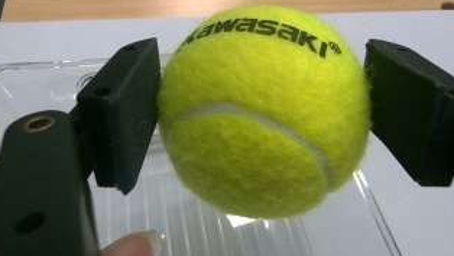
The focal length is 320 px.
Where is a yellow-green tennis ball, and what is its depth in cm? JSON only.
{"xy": [263, 96], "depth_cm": 6.6}
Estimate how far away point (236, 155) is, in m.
0.068
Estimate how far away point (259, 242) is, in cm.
18.7
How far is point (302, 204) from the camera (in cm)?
7.7
